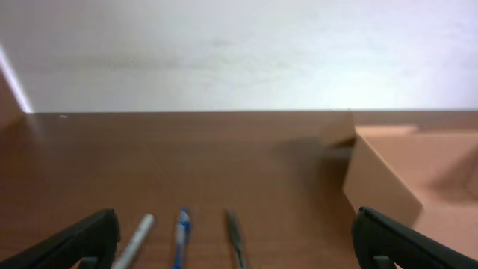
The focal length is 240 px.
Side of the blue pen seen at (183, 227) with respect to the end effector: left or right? left
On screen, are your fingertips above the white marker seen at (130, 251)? yes
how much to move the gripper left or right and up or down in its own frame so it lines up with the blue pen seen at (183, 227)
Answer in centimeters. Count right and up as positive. -7.1, -16.7
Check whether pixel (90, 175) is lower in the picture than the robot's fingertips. no
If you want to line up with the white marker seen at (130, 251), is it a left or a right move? left
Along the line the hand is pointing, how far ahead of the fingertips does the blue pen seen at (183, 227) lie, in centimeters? 15.3
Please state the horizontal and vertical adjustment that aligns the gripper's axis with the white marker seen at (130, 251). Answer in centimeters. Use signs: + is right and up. -12.8, -17.6
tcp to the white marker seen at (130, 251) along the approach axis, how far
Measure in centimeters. 12.4
